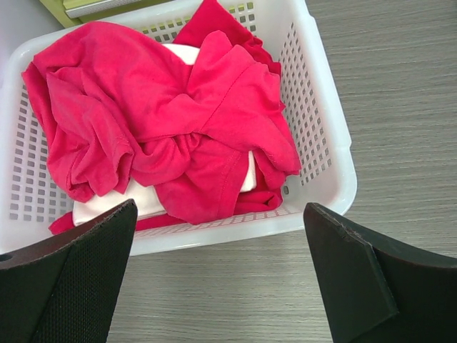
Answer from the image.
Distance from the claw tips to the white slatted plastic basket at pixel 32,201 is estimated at 0.270 m.
